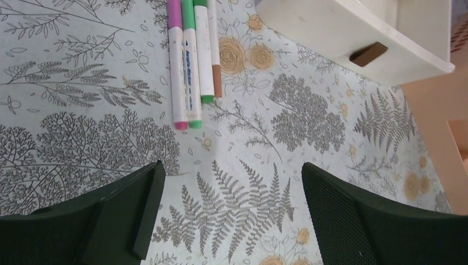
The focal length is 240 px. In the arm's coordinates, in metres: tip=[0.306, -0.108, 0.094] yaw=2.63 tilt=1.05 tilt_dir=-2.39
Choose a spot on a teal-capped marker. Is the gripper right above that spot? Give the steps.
Teal-capped marker: at (190, 54)
Spot straight below the gripper: (191, 162)
Gap right in the picture: about -0.007 m
Gap up in the picture: about 0.099 m
Picture right, in the arm's axes = (cos(yaw), sin(yaw)) = (cos(2.63), sin(2.63)) = (-0.872, 0.490)
Picture up, in the arm's axes = (-sin(yaw), cos(yaw)) = (-0.490, -0.872)
Move = gap right * picture right + gap up * picture up = -0.007 * (-0.872, 0.490) + 0.099 * (-0.490, -0.872) = (-0.042, -0.090) m
New position = tip + move = (0.306, -0.108) + (-0.042, -0.090) = (0.264, -0.198) m
Distance to move = sqrt((-0.042)^2 + (-0.090)^2) = 0.099 m
Lined up (within 0.02 m)? 0.099 >= 0.02, so no
